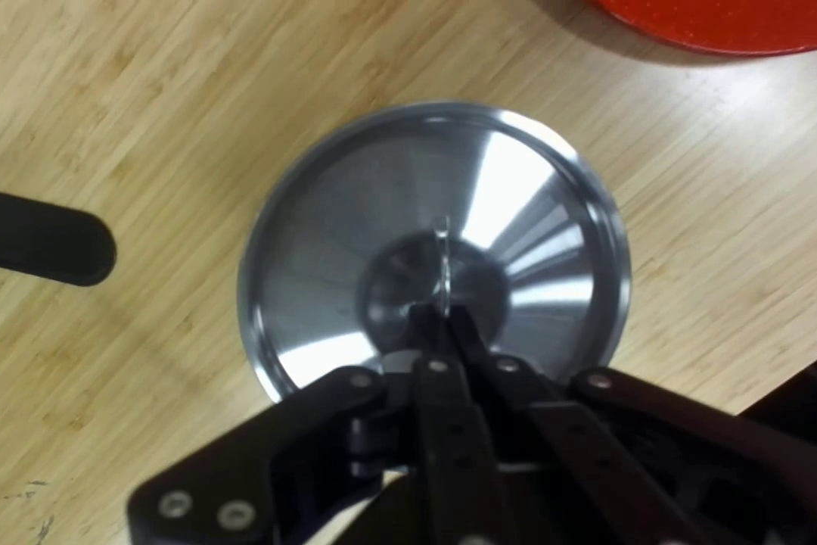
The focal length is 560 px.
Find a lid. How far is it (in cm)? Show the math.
Position in the image: (443, 179)
Opposite edges: (243, 259), (624, 233)
Apparent span = √((624 - 243)² + (259 - 233)²) = 382 px
True span ≈ 11.7 cm
Depth = focal length × true span / apparent span = 560 × 11.7 / 382 = 17.2 cm
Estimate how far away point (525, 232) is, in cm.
17.1
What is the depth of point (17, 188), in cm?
34.2
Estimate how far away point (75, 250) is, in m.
0.345
